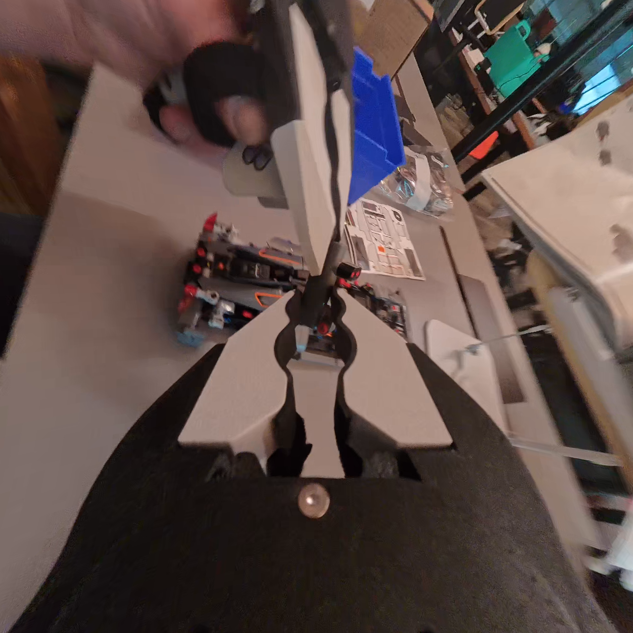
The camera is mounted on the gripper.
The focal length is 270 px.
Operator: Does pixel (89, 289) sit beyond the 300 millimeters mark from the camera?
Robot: no
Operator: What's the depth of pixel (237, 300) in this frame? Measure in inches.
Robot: 8.7 inches, roughly.
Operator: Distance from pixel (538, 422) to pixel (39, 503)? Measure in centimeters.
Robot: They're about 67.3 centimeters apart.
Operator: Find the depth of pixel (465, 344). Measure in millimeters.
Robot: Looks like 455 millimeters.
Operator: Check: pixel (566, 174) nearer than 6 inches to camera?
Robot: no
